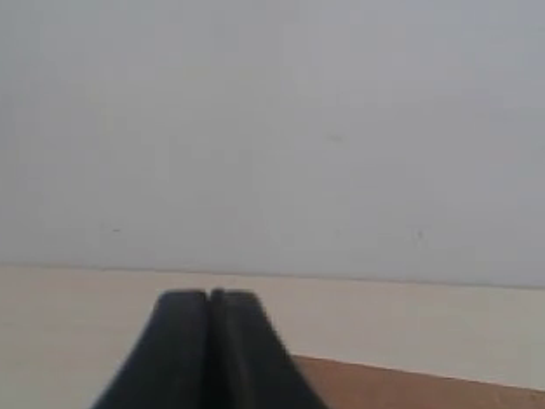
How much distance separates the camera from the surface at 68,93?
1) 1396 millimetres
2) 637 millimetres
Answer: 2)
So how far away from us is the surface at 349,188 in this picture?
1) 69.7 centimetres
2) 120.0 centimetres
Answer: 1)
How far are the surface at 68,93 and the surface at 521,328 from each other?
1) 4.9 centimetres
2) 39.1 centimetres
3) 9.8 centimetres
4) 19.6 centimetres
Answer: 2)
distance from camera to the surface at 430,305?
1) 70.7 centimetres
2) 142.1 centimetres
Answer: 1)
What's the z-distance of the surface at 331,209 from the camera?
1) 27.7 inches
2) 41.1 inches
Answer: 1)
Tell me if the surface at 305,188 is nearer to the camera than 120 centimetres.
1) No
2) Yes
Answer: 2)
